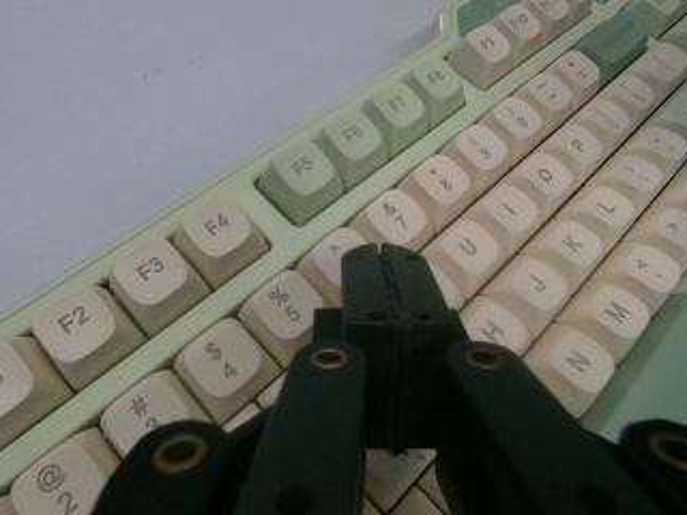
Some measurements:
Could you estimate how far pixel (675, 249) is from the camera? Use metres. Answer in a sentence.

Looking through the camera, pixel (675, 249) is about 0.133 metres away.

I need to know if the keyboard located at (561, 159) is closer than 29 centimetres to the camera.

Yes.

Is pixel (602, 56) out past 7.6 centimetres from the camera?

Yes.

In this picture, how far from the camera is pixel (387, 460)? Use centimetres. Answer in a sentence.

From the lens, pixel (387, 460) is about 9.0 centimetres away.

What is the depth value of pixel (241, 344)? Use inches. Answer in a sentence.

Measured from the camera, pixel (241, 344) is 4.1 inches away.

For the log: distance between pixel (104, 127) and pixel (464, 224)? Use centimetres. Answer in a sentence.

A string stretched from pixel (104, 127) to pixel (464, 224) would measure 14.3 centimetres.

